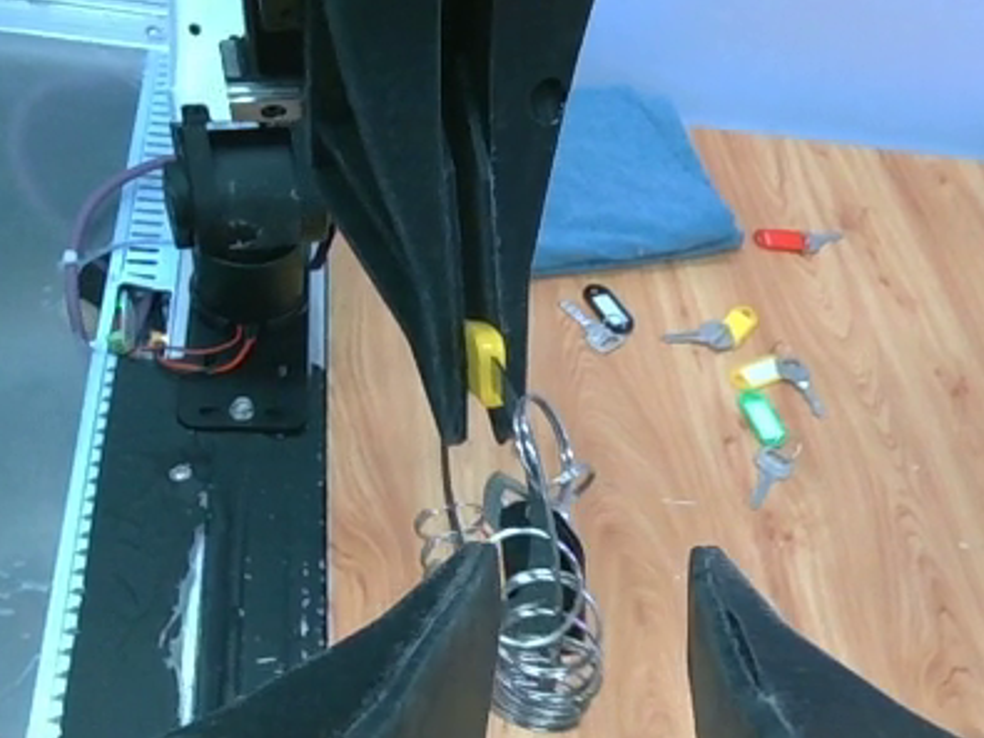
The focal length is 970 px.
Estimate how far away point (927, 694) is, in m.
0.583
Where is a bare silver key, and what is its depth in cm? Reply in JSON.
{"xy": [775, 467], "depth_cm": 65.0}
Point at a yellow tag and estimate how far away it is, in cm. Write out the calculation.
Location: (482, 342)
Edges: (483, 322), (487, 406)
Apparent size = √((487 − 483)² + (406 − 322)²) = 84 px
Real size ≈ 1.9 cm
Distance from the camera = focal length × real size ÷ apparent size = 970 × 1.9 ÷ 84 = 21.9 cm
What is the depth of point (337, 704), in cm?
8.5
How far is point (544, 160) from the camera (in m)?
0.202
